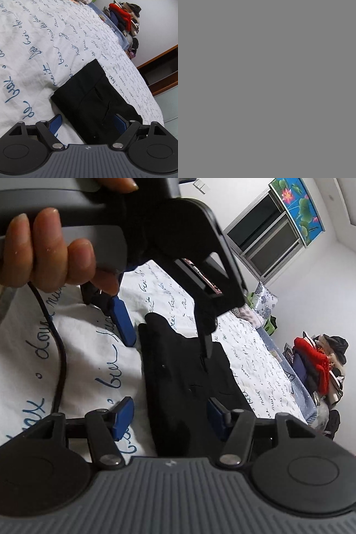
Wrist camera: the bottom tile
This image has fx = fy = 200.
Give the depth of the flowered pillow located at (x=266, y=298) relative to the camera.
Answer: Approximately 258 cm
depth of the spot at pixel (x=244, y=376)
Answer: Approximately 33 cm
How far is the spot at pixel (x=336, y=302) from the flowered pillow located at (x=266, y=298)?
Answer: Approximately 121 cm
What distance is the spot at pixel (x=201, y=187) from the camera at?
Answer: Approximately 165 cm
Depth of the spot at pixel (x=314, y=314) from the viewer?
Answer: Approximately 257 cm
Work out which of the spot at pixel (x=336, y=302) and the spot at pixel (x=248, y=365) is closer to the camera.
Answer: The spot at pixel (x=248, y=365)
